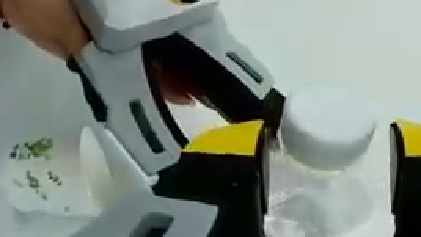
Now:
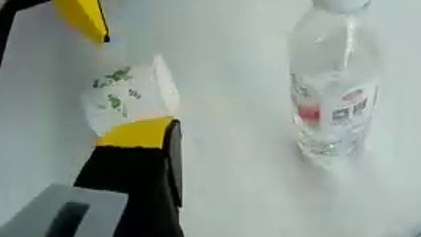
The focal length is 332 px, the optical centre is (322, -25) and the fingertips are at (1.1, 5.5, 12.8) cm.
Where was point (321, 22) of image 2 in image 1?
[297, 175]
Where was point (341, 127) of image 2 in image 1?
out of view
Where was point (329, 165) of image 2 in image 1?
out of view
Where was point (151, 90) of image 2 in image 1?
[73, 181]
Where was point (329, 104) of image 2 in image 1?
out of view
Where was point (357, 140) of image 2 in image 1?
out of view
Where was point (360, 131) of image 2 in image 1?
out of view
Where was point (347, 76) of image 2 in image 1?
[321, 232]
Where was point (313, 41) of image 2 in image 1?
[284, 190]
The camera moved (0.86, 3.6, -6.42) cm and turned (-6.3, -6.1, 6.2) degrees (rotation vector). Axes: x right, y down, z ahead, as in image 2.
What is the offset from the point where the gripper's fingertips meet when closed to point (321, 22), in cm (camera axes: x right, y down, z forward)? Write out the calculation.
Match in image 1: (297, 175)
Lens distortion: too large to triangulate
Estimated depth ≈ 18.0 cm
Right of the camera = (x − centre x) × depth / focal length = (321 − 322) × 18.0 / 332 = -0.1 cm
Down from the camera = (y − centre y) × depth / focal length = (22 − (-25)) × 18.0 / 332 = 2.5 cm
From the fingertips = (right, down, depth) − fingertips = (-0.1, 2.5, 18.0) − (1.1, 5.5, 12.8) = (-1.2, -3.0, 5.2) cm
Would the fingertips close on that exact spot? no
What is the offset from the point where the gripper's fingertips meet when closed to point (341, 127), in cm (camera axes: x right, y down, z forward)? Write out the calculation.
Match in image 1: out of view, so can't triangulate
Estimated depth ≈ 20.0 cm
Right of the camera ≈ 1.2 cm
Down from the camera ≈ 10.0 cm
From the fingertips = (right, down, depth) − fingertips = (1.2, 10.0, 20.0) − (1.1, 5.5, 12.8) = (0.1, 4.5, 7.2) cm
Would the fingertips close on that exact spot? no
